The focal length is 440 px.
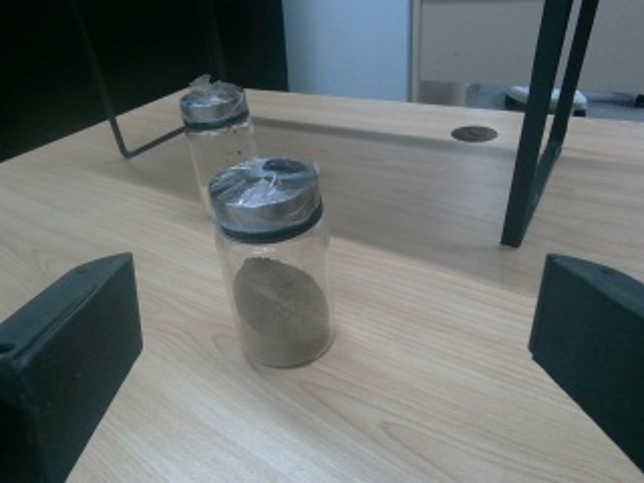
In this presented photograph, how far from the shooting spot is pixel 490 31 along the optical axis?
1571 mm

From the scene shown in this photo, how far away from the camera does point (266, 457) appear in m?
0.222

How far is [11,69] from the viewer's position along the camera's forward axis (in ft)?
3.014

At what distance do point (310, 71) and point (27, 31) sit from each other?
4.277 ft

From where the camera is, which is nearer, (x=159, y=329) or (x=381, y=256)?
(x=159, y=329)

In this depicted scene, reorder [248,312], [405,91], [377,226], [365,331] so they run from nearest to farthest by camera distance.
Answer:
[248,312] < [365,331] < [377,226] < [405,91]

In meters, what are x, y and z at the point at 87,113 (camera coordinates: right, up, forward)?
(-0.590, 0.322, 1.066)

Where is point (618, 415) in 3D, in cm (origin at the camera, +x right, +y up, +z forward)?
(5.2, -3.1, 8.0)

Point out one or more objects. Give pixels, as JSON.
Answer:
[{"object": "glass spice jar", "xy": [272, 268]}]

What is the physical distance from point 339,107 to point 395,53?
4.023 feet

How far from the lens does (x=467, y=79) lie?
1.716 meters

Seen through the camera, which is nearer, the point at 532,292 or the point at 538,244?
the point at 532,292

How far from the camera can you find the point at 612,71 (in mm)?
1423

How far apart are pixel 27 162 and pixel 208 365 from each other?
0.566 meters

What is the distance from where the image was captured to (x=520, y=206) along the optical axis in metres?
0.331

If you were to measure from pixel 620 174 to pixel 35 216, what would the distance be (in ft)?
2.050

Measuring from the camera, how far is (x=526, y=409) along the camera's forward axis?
0.770 ft

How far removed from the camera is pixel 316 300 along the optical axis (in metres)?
0.253
